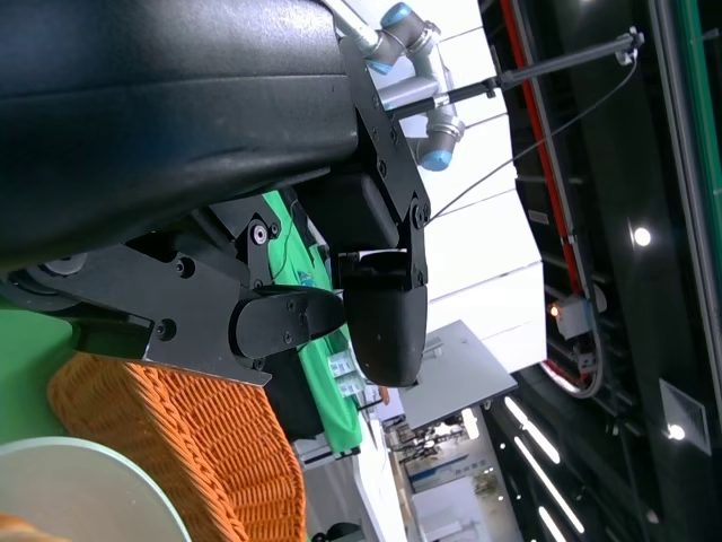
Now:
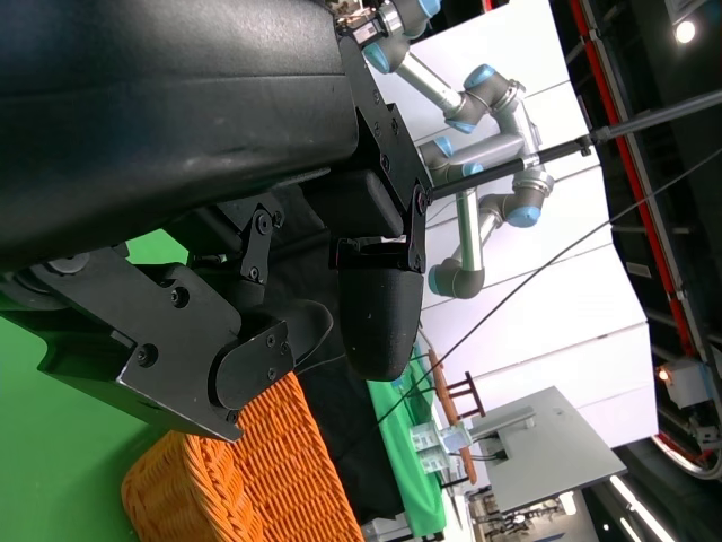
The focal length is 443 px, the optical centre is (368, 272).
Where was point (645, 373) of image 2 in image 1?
[538, 308]
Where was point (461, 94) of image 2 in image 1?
[378, 32]
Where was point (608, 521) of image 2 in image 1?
[504, 440]
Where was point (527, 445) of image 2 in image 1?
[435, 371]
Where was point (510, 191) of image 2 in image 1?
[424, 135]
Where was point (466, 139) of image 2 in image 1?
[383, 80]
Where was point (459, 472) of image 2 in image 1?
[374, 396]
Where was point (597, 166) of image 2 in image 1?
[504, 114]
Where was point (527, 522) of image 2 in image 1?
[436, 447]
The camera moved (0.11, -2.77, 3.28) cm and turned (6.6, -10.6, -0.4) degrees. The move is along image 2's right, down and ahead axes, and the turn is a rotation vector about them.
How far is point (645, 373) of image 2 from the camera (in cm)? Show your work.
Same point in image 1: (538, 308)
Lens distortion: small
Without the rotation = (538, 308) rotated by (-6.6, 10.6, 0.4) degrees = (644, 368)
Shift in y = 368 − 373 = -5 px, too small to triangulate
Estimated depth ≈ 201.1 cm
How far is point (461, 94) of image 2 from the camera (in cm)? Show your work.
Same point in image 1: (378, 32)
Lens distortion: small
Without the rotation = (378, 32) rotated by (-6.6, 10.6, 0.4) degrees = (460, 91)
Shift in y = 91 − 94 = -3 px, too small to triangulate
Estimated depth ≈ 155.3 cm
